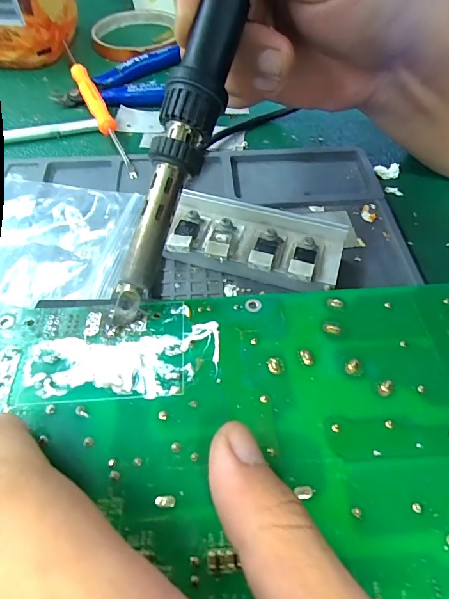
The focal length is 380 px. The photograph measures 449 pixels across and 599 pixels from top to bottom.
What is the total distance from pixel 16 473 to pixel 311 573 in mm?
62

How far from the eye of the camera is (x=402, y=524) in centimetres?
9.8

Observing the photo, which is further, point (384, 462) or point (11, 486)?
point (384, 462)

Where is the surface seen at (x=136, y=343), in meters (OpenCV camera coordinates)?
(-0.031, 0.016, 0.133)

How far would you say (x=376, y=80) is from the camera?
0.588ft

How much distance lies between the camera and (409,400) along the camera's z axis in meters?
0.119

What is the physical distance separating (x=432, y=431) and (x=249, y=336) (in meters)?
0.063

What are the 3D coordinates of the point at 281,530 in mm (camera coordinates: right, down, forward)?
(12, 50, 81)

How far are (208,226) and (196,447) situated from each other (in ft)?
0.357

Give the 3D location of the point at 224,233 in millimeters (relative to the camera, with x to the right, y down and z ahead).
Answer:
(0, -31, 178)

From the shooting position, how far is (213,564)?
92 mm

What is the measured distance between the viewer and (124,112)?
276 mm

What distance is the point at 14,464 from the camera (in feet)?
0.248

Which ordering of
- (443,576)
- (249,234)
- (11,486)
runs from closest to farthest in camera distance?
1. (11,486)
2. (443,576)
3. (249,234)

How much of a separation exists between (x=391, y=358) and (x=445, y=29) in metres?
0.147

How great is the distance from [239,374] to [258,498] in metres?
0.044

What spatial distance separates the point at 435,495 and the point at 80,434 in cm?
10.3

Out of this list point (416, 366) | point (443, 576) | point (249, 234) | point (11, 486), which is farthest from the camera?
point (249, 234)

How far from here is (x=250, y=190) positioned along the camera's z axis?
224 mm

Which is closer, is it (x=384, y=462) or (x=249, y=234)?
(x=384, y=462)

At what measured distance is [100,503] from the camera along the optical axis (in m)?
0.103

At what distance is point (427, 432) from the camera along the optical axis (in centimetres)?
11.3

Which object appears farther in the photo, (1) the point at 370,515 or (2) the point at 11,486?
(1) the point at 370,515
